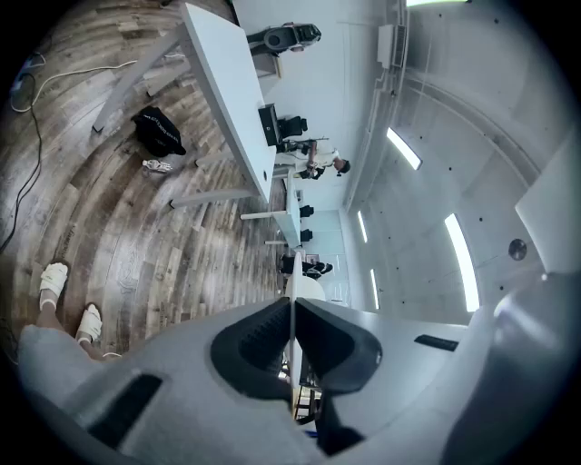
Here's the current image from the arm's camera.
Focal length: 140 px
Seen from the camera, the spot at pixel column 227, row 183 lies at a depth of 1.56 m.
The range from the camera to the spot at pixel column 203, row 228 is 1.16 m.
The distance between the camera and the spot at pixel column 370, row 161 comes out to 3.49 m.
